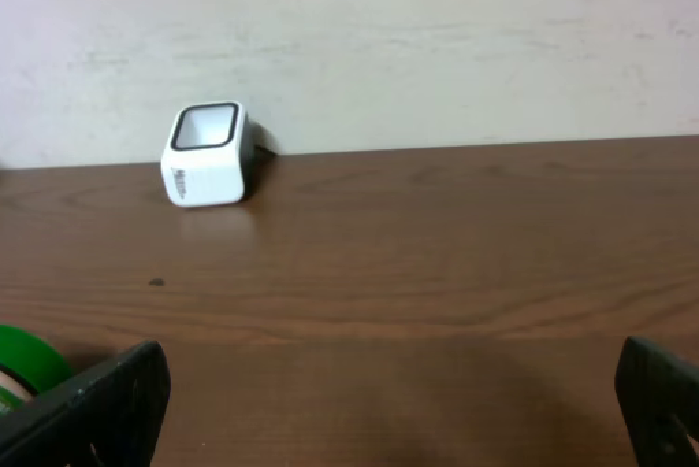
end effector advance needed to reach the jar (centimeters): 12
